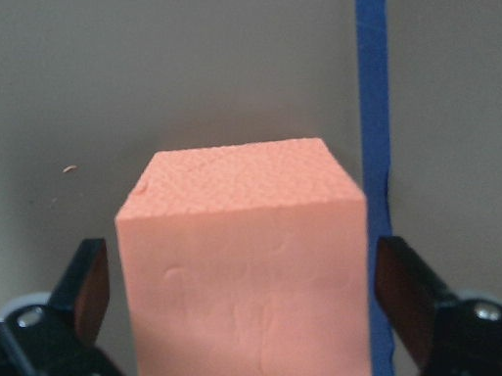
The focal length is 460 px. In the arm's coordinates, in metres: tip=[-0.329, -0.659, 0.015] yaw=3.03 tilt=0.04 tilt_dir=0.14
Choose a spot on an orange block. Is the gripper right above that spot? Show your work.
Orange block: at (244, 238)
Where the gripper would land: (240, 250)
Gap right in the image: about 0.001 m
Gap up in the image: about 0.026 m
Image right, in the arm's axes = (cos(yaw), sin(yaw)) = (cos(3.03), sin(3.03)) = (-0.994, 0.111)
Image up, in the arm's axes = (-sin(yaw), cos(yaw)) = (-0.111, -0.994)
Move = gap right * image right + gap up * image up = 0.001 * (-0.994, 0.111) + 0.026 * (-0.111, -0.994) = (-0.004, -0.026) m
Goal = tip + move = (-0.329, -0.659) + (-0.004, -0.026) = (-0.333, -0.685) m
Length of the move = sqrt((-0.004)^2 + (-0.026)^2) = 0.026 m
Lined up (within 0.02 m)? 0.026 >= 0.02, so no
